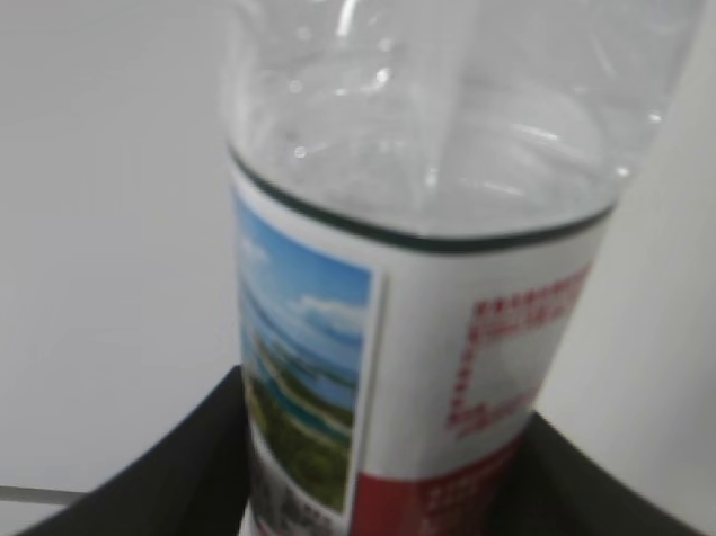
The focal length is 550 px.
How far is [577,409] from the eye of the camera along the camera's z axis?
0.958 ft

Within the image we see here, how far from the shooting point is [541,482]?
0.081 meters

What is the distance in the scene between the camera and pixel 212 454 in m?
0.085

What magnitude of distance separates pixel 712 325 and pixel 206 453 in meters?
0.198

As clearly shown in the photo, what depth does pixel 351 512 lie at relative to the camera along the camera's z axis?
7.5 cm

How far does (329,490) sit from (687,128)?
22.4 cm

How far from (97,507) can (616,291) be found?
25.1cm

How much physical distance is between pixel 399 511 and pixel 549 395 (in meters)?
0.269

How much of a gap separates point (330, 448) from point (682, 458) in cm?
20.2

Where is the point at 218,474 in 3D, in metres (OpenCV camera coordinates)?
(-0.022, 0.032, 0.088)

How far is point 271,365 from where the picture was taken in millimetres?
71

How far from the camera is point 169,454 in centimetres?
8.5

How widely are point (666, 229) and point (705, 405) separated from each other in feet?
0.240

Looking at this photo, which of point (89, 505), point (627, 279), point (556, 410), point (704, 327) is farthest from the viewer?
point (556, 410)

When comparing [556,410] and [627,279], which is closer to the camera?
[627,279]

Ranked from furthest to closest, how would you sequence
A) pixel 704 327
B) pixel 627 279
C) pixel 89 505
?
pixel 627 279, pixel 704 327, pixel 89 505

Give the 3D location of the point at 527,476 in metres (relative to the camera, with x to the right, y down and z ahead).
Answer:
(0.026, 0.032, 0.085)

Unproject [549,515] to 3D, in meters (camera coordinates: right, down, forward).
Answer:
(0.026, 0.033, 0.076)

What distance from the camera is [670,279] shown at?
232 mm

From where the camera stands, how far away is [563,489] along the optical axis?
0.078 metres

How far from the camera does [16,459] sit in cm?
32.2

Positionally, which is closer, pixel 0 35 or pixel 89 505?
pixel 89 505

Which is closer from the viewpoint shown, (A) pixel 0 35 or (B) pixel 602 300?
(A) pixel 0 35
